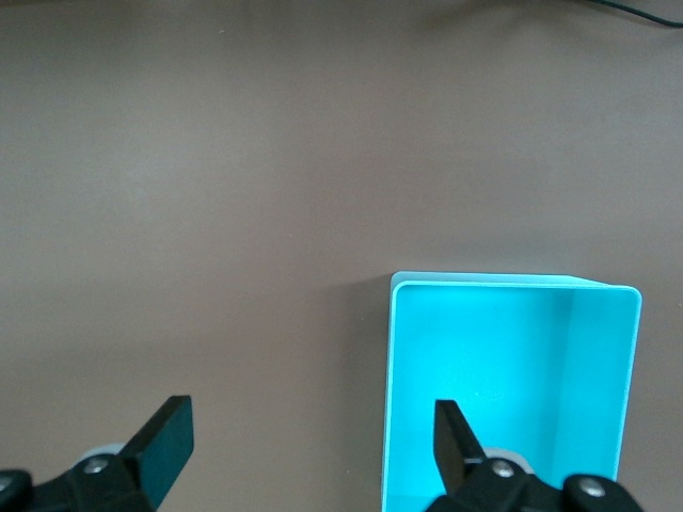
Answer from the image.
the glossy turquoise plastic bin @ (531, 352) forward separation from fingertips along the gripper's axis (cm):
33.1
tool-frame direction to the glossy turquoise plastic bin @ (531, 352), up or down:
down
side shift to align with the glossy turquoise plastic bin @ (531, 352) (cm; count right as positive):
+24.5
